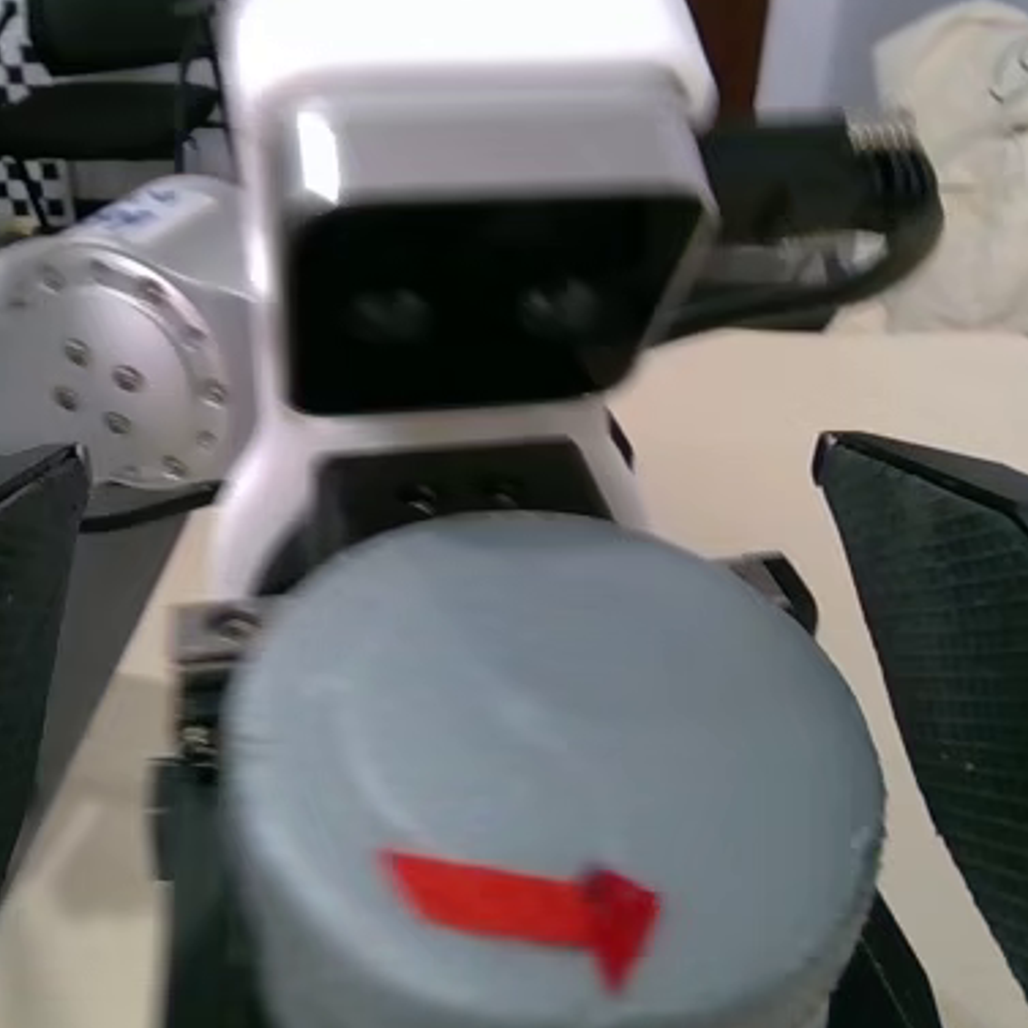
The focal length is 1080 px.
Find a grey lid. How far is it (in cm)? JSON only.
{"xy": [552, 696], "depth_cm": 7.3}
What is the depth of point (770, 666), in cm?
8.0
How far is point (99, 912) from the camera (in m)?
0.301
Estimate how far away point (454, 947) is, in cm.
6.3
